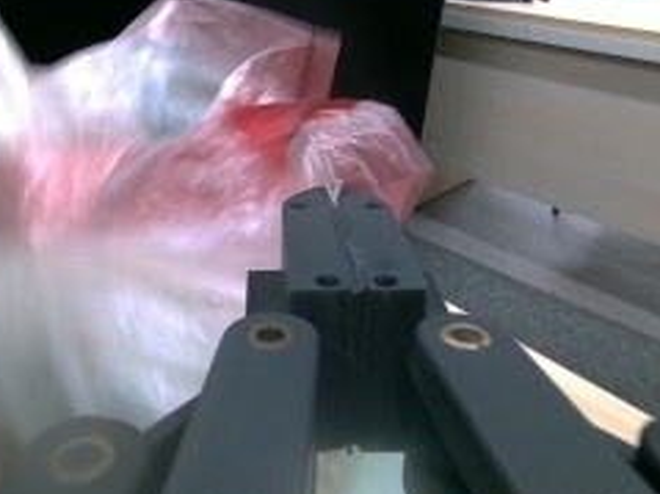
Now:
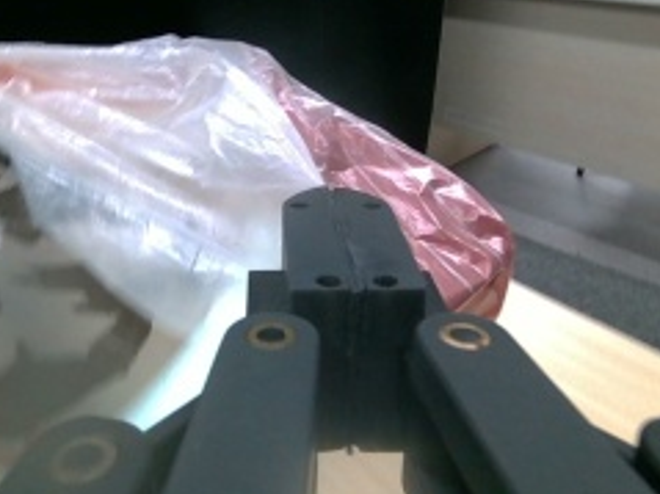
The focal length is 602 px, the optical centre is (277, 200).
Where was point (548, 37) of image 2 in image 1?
[532, 81]
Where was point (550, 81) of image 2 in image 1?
[533, 123]
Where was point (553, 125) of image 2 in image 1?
[534, 166]
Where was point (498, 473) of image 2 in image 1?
on the gripper
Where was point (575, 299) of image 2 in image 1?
[550, 337]
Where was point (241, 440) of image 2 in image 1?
on the gripper
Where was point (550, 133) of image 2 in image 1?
[531, 174]
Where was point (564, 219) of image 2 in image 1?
[540, 257]
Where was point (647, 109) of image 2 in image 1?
[625, 156]
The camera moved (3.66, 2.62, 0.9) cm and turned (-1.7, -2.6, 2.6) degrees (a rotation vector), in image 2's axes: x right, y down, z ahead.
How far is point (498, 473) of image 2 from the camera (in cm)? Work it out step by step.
In image 1: it moves with the camera, so can't triangulate
Depth ≈ 5.1 cm
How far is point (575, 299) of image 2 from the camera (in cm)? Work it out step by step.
In image 1: (550, 337)
Lens distortion: small
Corrected for the turn = (550, 337) rotated by (1.7, 2.6, -2.6) degrees = (588, 308)
Shift in x = 588 - 575 = 13 px
Pixels from centre = 588 - 277 = 311 px
Depth = (focal length · move right - pixels from centre · move ahead) / shift = (602 · 3.66 - 311 · 0.9) / 13 = (2203.32 - 279.9) / 13 = 1923.42 / 13 = 148.0 cm
